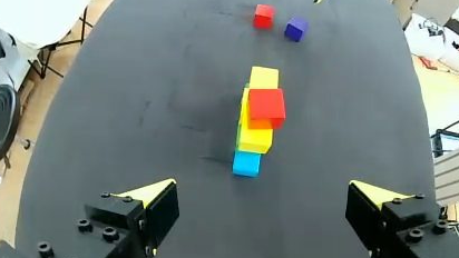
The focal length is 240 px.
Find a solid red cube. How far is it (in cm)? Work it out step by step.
Location: (266, 103)
Edge pixels: (266, 89), (266, 127)
Apparent size = 127 − 89 = 38 px
True size ≈ 3.5 cm
Depth = focal length × true size ÷ apparent size = 240 × 3.5 ÷ 38 = 22.1 cm
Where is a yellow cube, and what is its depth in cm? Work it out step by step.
Location: (264, 77)
Edge pixels: (250, 77), (279, 77)
Apparent size = 279 − 250 = 29 px
True size ≈ 3.3 cm
Depth = focal length × true size ÷ apparent size = 240 × 3.3 ÷ 29 = 27.3 cm
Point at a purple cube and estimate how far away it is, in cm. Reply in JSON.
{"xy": [296, 27], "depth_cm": 39.3}
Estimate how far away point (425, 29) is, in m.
1.552
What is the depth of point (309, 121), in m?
0.343
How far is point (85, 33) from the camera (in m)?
1.209
